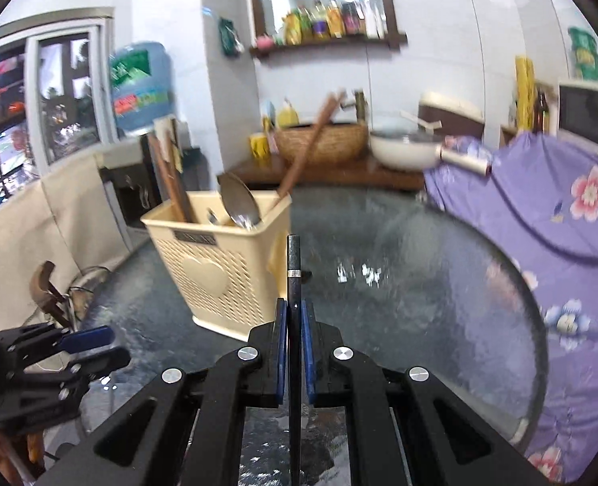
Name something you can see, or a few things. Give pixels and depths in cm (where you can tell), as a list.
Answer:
- cream perforated utensil holder [221,268]: 20.6 cm
- black chopstick [293,264]
- purple flowered cloth [553,207]

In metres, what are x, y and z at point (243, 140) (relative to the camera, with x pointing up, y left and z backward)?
(0.494, 0.266, -1.094)

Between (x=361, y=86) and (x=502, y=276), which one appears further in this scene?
(x=361, y=86)

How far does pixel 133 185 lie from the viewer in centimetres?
85.0

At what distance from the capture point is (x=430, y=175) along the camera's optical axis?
714mm

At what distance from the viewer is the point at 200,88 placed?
81.9cm

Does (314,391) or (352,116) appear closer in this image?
(314,391)

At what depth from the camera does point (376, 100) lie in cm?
99.4

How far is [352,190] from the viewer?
0.656m

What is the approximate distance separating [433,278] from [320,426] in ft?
0.858

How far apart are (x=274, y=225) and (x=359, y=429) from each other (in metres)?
0.161

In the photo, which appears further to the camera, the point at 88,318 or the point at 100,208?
the point at 100,208

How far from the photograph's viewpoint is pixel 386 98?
3.188ft

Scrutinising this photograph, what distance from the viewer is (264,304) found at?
220mm

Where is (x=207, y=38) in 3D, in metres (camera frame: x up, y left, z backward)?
(0.842, 0.370, -0.700)

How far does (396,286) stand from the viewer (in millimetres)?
326

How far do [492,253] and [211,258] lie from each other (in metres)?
0.462

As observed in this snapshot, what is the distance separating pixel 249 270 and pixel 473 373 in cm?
26.0
